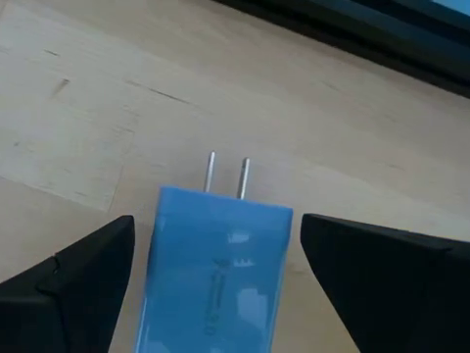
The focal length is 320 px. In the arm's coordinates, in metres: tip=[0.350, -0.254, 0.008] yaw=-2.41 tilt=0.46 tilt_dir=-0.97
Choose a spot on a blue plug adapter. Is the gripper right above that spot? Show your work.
Blue plug adapter: pixel (213, 277)
Going straight down, the gripper lands at: (222, 229)
Offset right in the picture ≈ -0.003 m
Offset up in the picture ≈ -0.016 m
Picture right, in the arm's axes = (cos(yaw), sin(yaw)) = (cos(-2.41), sin(-2.41)) = (-0.744, -0.668)
Picture up, in the arm's axes = (-sin(yaw), cos(yaw)) = (0.668, -0.744)
Move = offset right × picture right + offset up × picture up = -0.003 × (-0.744, -0.668) + (-0.016) × (0.668, -0.744) = (-0.008, 0.014) m
Target = tip + move = (0.350, -0.254) + (-0.008, 0.014) = (0.342, -0.240) m
Length of the move = √((-0.008)² + 0.014²) = 0.016 m
Lined up (within 0.02 m)? 0.016 < 0.02, so yes
